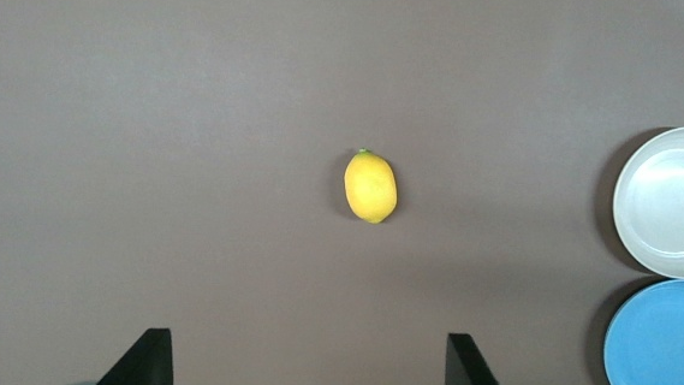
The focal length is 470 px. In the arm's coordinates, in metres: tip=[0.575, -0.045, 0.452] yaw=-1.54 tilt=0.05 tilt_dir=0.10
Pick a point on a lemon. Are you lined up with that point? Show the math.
Lemon: pixel (372, 187)
Where the gripper would land: (333, 211)
Gap right in the image ≈ 0.047 m
Gap up in the image ≈ 0.037 m
Image right, in the arm's axes = (cos(yaw), sin(yaw)) = (cos(-1.54), sin(-1.54)) = (0.031, -1.000)
Image up, in the arm's axes = (-sin(yaw), cos(yaw)) = (1.000, 0.031)
Move = gap right × image right + gap up × image up = 0.047 × (0.031, -1.000) + 0.037 × (1.000, 0.031) = (0.038, -0.046) m
Target = tip + move = (0.575, -0.045) + (0.038, -0.046) = (0.613, -0.091) m
Distance to move = √(0.038² + (-0.046)²) = 0.060 m
Lined up (within 0.02 m)? 0.060 ≥ 0.02, so no
